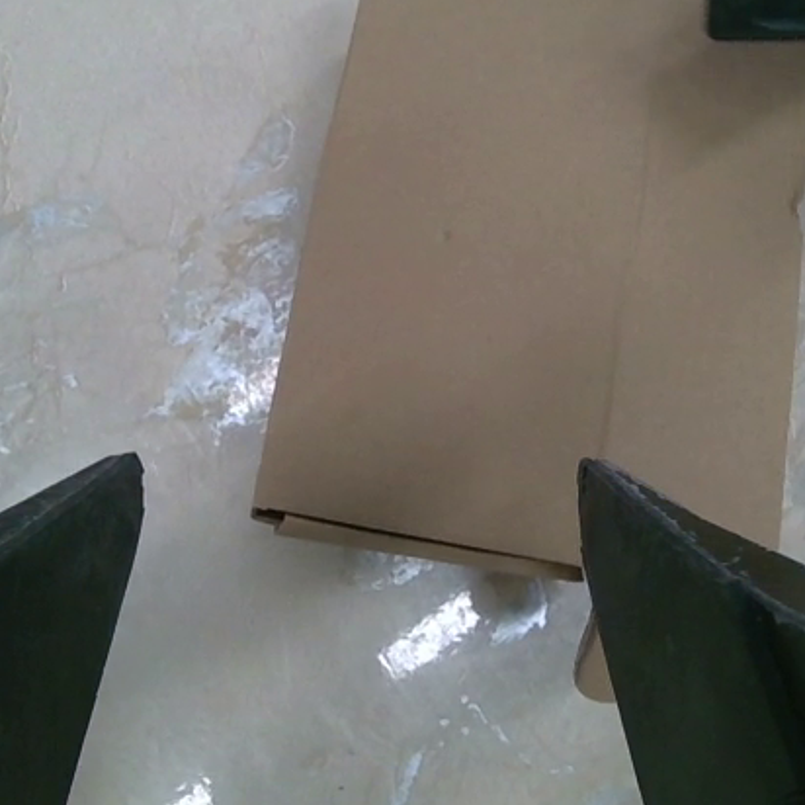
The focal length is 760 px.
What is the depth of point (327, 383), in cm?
21.2
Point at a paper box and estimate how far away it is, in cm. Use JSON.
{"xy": [544, 247], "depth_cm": 21.5}
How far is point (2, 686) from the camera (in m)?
0.094
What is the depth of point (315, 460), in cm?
20.9
